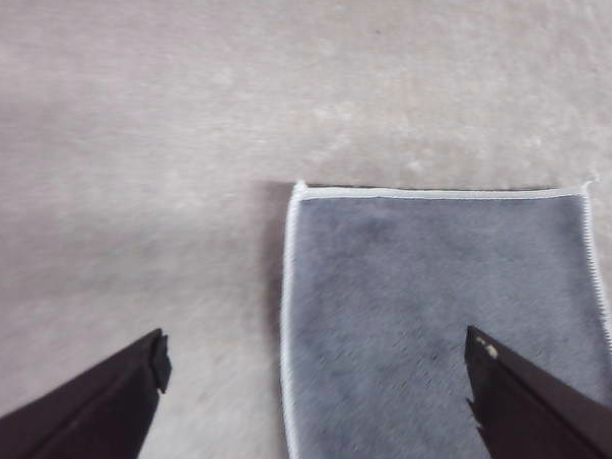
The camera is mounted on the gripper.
For my depth test, please say which of pixel 375,10 and pixel 315,201 is the farther object.
Options: pixel 315,201 | pixel 375,10
pixel 375,10

please estimate depth for pixel 124,44
Options: 288 mm | 552 mm
288 mm

Is the distance from the camera to pixel 206,396 smaller than the distance from the camera to pixel 82,33?
Options: No | Yes
Yes

Let me know the depth of pixel 20,154.
Options: 158 mm | 248 mm
248 mm

What's the depth to pixel 183,324?
Options: 129 mm | 248 mm
248 mm

Please give distance of pixel 82,33 from pixel 20,154.
Options: 87 mm | 48 mm | 27 mm
87 mm

What's the length of the vector from pixel 315,201 to pixel 206,396?
Options: 132 mm | 64 mm
132 mm

